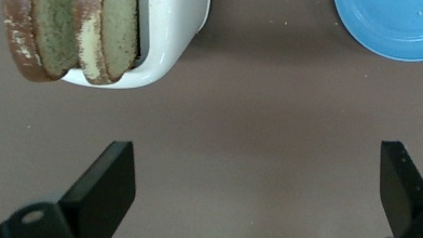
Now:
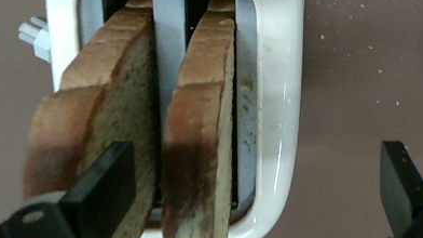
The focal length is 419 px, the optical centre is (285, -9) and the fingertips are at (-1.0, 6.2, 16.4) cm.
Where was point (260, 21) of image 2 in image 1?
out of view
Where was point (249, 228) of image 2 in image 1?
[145, 70]
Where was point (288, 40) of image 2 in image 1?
out of view
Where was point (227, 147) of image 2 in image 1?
[122, 5]
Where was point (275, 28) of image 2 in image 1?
out of view
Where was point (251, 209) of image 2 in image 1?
[146, 58]
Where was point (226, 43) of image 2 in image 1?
out of view
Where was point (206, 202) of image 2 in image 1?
[96, 13]
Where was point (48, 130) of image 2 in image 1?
out of view
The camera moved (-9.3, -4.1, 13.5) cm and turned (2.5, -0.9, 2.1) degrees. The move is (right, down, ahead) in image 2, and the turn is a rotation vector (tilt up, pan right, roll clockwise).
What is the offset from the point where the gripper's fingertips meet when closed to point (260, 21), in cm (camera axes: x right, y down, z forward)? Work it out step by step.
Match in image 1: out of view, so can't triangulate
Depth ≈ 20.3 cm
Right of the camera = (x − centre x) × depth ÷ focal length = (260 − 285) × 20.3 ÷ 419 = -1.2 cm
Down from the camera = (y − centre y) × depth ÷ focal length = (21 − (-9)) × 20.3 ÷ 419 = 1.5 cm
Offset = (right, down, depth) − fingertips = (-1.2, 1.5, 20.3) − (-1.0, 6.2, 16.4) = (-0.2, -4.7, 3.9) cm
Is that point where the fingertips would close? no
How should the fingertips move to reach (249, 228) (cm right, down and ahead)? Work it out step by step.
Match in image 1: (145, 70)
Lens distortion: small
Corrected for the turn = (145, 70) rotated by (-2.5, 0.9, -2.1) degrees = (154, 94)
Disparity in y = 94 − 228 = -134 px
Pixels from centre = 94 − (-9) = 103 px
Depth = (focal length × move down − pixels from centre × move ahead) ÷ disparity = (419 × (-4.1) − 103 × 13.5) ÷ (-134) = (-1717.9 − 1390.5) ÷ (-134) = -3108.4 ÷ (-134) = 23.2 cm
Right of the camera = (x − centre x) × depth ÷ focal length = (249 − 285) × 23.2 ÷ 419 = -2.0 cm
Down from the camera = (y − centre y) × depth ÷ focal length = (228 − (-9)) × 23.2 ÷ 419 = 13.1 cm
Offset = (right, down, depth) − fingertips = (-2.0, 13.1, 23.2) − (-1.0, 6.2, 16.4) = (-1.0, 6.9, 6.8) cm
Is that point where the fingertips would close? no
